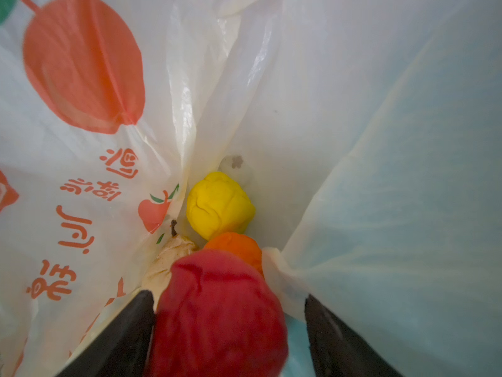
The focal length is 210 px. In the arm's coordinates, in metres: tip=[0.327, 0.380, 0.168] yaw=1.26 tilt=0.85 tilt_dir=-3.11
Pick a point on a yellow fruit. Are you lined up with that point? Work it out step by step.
Yellow fruit: at (220, 210)
Where the gripper would land if lowered vertically: (227, 303)
Offset right in the picture: about -0.034 m
Offset up in the picture: about 0.055 m
Picture right, in the arm's axes = (cos(yaw), sin(yaw)) = (cos(1.26), sin(1.26)) = (0.306, 0.952)
Picture up, in the arm's axes = (-sin(yaw), cos(yaw)) = (-0.952, 0.306)
Move = offset right * picture right + offset up * picture up = -0.034 * (0.306, 0.952) + 0.055 * (-0.952, 0.306) = (-0.063, -0.016) m
New position = tip + move = (0.327, 0.380) + (-0.063, -0.016) = (0.264, 0.364) m
Distance to move = sqrt((-0.063)^2 + (-0.016)^2) = 0.065 m
Lined up (within 0.02 m)? 0.065 >= 0.02, so no
